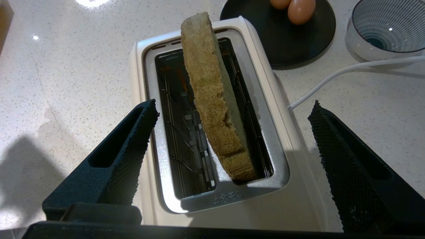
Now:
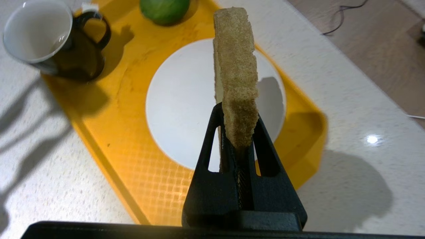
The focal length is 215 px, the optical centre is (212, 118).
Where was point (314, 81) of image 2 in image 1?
[145, 30]
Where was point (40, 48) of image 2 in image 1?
out of view
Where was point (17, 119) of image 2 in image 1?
out of view
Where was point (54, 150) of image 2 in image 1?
out of view
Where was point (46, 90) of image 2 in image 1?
out of view
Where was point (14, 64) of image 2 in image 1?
out of view
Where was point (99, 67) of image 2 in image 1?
out of view
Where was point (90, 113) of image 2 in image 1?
out of view
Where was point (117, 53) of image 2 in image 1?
out of view
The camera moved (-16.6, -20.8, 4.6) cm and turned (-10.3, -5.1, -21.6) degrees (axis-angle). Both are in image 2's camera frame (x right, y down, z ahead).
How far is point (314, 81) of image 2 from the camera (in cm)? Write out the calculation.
In image 1: (145, 30)
Lens distortion: small
Corrected for the turn = (145, 30) rotated by (10.3, 5.1, 21.6) degrees = (207, -34)
Shift in y = -34 − 81 = -115 px
Pixels from centre = -34 − 118 = -152 px
Depth = (focal length × move down − pixels from centre × move ahead) ÷ shift = (215 × (-20.8) − (-152) × 4.6) ÷ (-115) = (-4472 − (-699.2)) ÷ (-115) = -3772.8 ÷ (-115) = 32.8 cm
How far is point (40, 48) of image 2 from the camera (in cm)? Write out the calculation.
In image 1: out of view, so can't triangulate
Depth ≈ 30.1 cm
